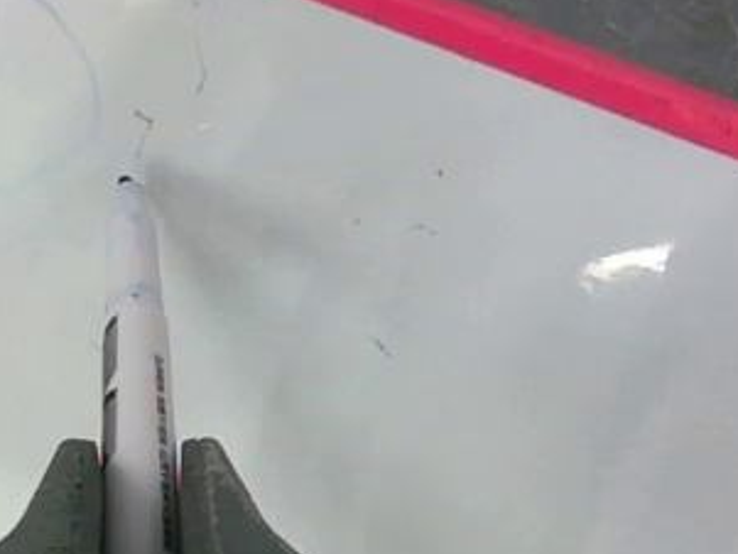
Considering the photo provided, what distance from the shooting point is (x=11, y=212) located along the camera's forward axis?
0.617 feet

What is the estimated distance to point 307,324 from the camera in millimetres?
187

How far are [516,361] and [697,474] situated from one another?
35 mm

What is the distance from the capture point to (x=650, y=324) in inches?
6.85

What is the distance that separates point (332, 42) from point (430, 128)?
1.9cm

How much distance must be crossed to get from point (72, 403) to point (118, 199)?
0.178 feet

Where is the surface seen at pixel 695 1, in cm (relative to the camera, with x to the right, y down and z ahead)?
(10.9, -9.5, 40.1)

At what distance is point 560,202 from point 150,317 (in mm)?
63

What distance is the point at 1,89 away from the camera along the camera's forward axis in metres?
0.176

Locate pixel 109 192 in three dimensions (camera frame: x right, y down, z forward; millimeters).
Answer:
(-46, -15, 182)

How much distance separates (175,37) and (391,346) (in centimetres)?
6.3

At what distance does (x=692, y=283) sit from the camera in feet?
0.556

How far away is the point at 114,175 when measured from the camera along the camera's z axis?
180 millimetres

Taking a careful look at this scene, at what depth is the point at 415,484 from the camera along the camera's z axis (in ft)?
0.659

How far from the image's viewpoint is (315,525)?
21.2 centimetres

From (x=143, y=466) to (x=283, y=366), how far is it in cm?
7.1

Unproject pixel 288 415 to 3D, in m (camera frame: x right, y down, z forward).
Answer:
(-0.016, 0.026, 0.199)

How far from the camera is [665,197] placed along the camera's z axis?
0.163 meters
